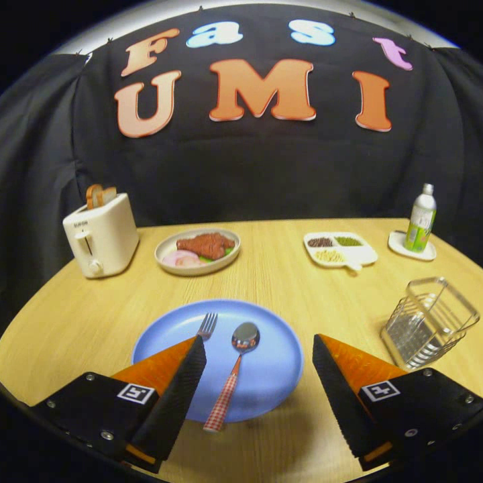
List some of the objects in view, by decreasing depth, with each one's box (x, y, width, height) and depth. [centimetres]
white divided plate: [388, 231, 49, 30]; 49.6 cm
white divided plate: [154, 228, 87, 48]; 49.3 cm
brown fried meat: [176, 233, 59, 27]; 46.8 cm
white divided plate: [303, 232, 75, 36]; 42.9 cm
green white bottle: [404, 184, 33, 68]; 38.0 cm
white toaster: [62, 193, 77, 85]; 36.6 cm
metal fork: [197, 313, 20, 28]; 27.3 cm
spoon with checkered handle: [203, 322, 57, 111]; 24.5 cm
blue plate: [132, 299, 171, 124]; 20.7 cm

